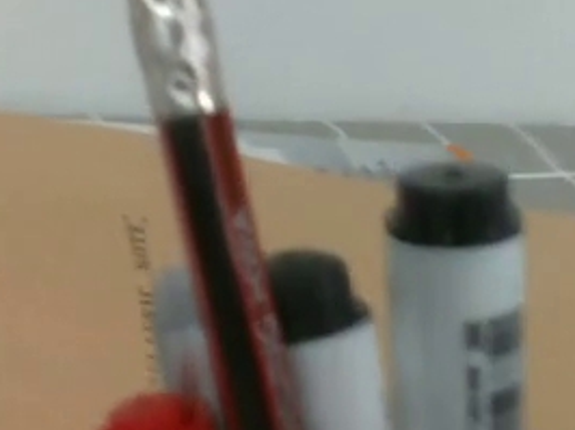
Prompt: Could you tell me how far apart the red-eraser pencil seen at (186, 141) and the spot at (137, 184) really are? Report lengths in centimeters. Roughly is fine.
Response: 27 cm

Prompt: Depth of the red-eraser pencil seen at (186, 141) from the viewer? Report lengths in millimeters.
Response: 128 mm

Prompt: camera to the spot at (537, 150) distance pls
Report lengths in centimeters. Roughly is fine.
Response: 54 cm

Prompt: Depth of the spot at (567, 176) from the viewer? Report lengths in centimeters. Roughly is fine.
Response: 53 cm

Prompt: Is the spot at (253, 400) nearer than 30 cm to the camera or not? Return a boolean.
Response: true

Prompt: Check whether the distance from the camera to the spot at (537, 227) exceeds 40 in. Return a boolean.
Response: false

